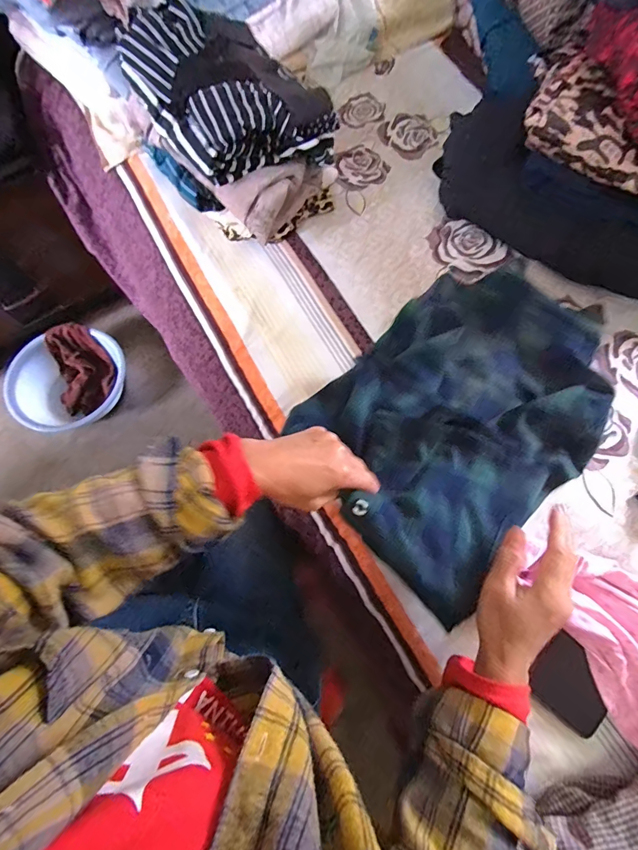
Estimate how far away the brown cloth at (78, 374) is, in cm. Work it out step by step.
Opposite edges: (65, 323), (90, 414)
Real size ≈ 29.2 cm
Size in pixels = √((90 − 65)² + (414 − 323)²) = 94 px
Focal length ≈ 380 px
Depth = focal length × real size / size in pixels = 380 × 29.2 / 94 = 118.0 cm
